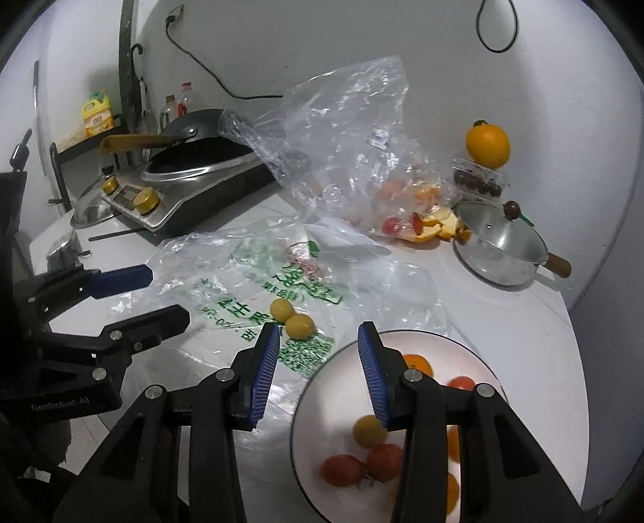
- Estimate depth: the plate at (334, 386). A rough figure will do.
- Approx. 0.17 metres.
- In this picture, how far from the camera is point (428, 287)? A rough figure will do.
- Approx. 0.22 metres.
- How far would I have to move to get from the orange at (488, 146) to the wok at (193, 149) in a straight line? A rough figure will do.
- Approx. 0.57 metres.
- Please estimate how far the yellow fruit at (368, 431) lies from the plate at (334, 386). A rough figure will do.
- Approx. 0.05 metres.
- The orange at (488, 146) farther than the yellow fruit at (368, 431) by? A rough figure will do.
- Approx. 0.20 metres.
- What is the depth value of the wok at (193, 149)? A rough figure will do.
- Approx. 0.42 metres.
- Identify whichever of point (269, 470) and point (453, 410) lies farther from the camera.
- Point (269, 470).
